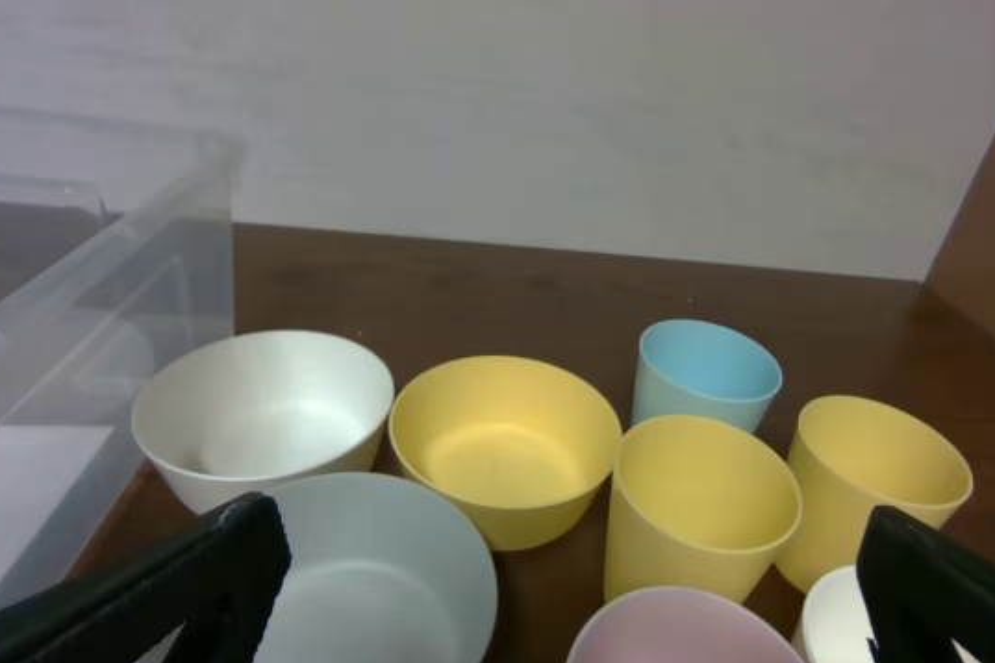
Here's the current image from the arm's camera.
Q: Would a gripper entering from the left border of the photo reach the container @ (100,193) sooner than one entering from the right border?
A: yes
Q: If a pan meant to centre the container @ (100,193) went the right way but far too far, which edge of the view would the container @ (100,193) drift toward, right or left?
A: right
Q: If a grasp were aimed at the exact centre of this view, on which side of the gripper would the blue cup @ (710,373) be, left or right?
A: right
